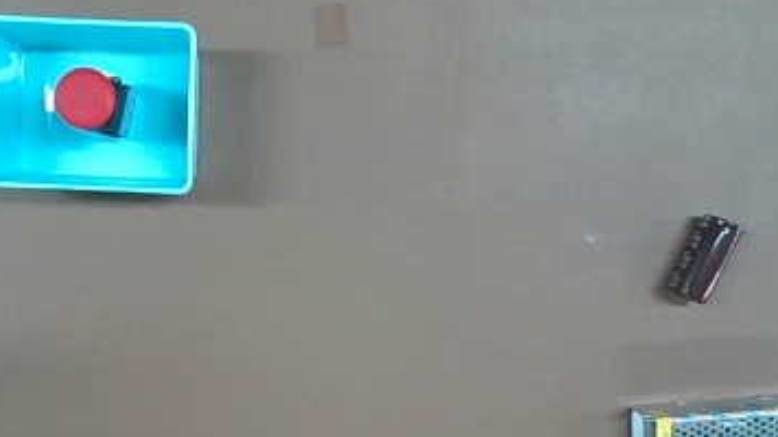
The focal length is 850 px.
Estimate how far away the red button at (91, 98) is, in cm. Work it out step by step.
Real span ≈ 3.8 cm
Opposite edges: (55, 98), (116, 98)
Span in the image = 116 - 55 = 61 px
Distance from the camera = focal length * real span / span in the image = 850 * 3.8 / 61 = 53.0 cm
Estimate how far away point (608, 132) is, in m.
0.61
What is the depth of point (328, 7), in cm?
60.0
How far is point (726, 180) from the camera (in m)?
0.62
